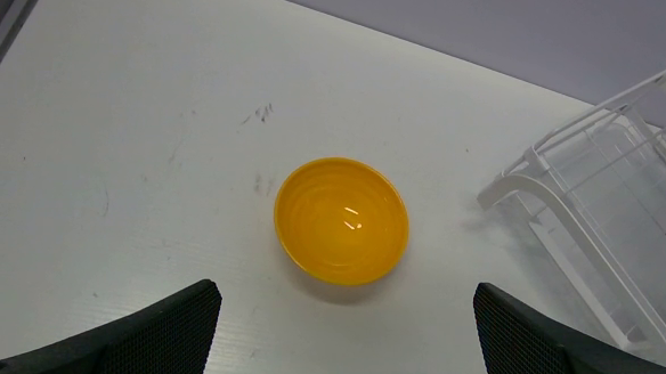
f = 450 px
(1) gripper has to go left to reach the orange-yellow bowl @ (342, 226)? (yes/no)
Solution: Yes
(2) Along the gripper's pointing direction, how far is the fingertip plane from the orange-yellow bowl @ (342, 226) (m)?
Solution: 0.204 m
